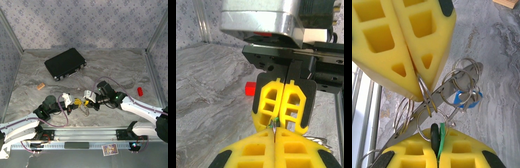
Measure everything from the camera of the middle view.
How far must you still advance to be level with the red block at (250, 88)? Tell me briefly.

Roughly 271 mm.

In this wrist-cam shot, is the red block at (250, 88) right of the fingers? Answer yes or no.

no

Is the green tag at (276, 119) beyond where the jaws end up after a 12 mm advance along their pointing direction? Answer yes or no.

yes

